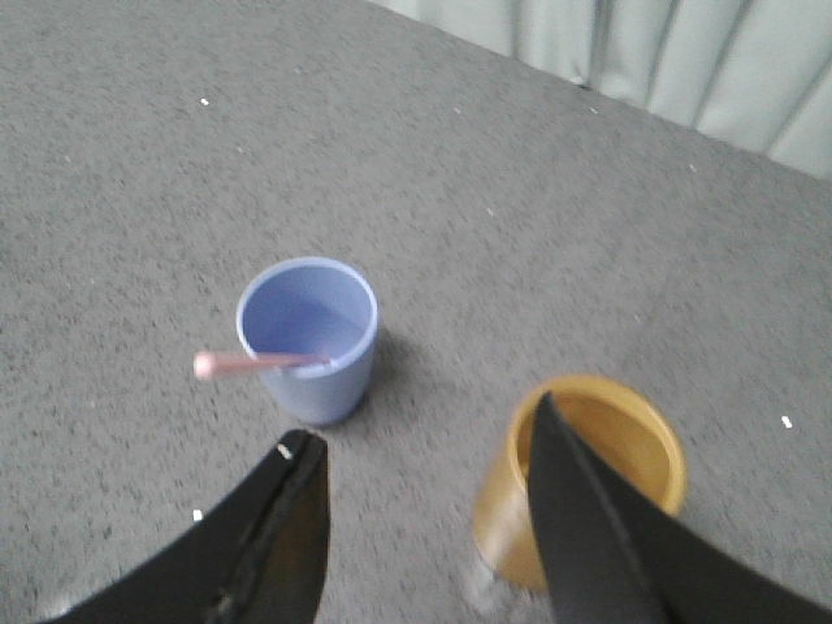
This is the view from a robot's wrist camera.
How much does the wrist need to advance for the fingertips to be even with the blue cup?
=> 28.1 cm along the approach axis.
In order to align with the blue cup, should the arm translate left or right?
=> Easy: left.
